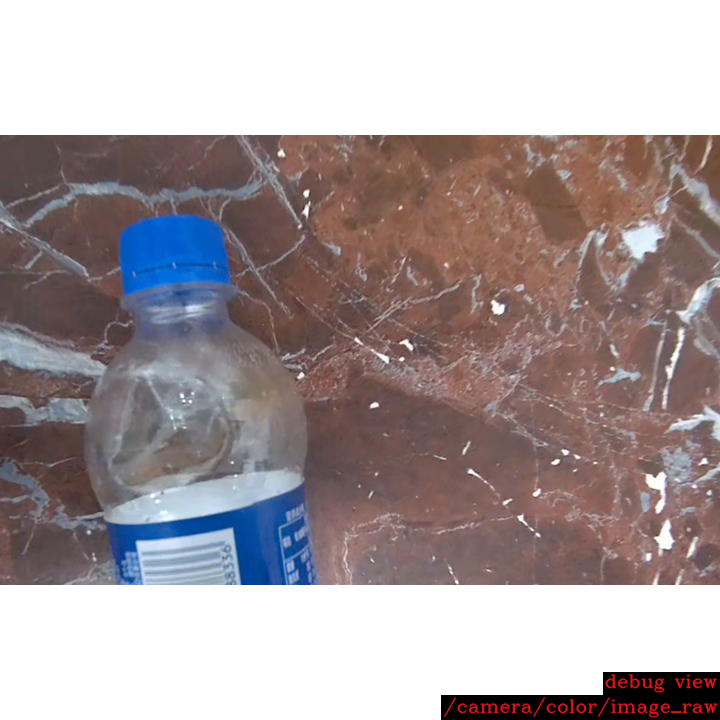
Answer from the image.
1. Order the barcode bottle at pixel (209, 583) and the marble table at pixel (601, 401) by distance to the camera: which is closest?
The barcode bottle.
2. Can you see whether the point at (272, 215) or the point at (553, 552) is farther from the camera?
The point at (553, 552).
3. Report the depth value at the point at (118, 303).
6.1 inches.
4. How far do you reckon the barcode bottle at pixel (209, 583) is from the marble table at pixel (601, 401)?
7.3 inches.
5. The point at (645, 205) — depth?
9.6 inches.
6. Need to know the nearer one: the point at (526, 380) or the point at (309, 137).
The point at (309, 137).
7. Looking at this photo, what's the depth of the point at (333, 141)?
7.5 inches.
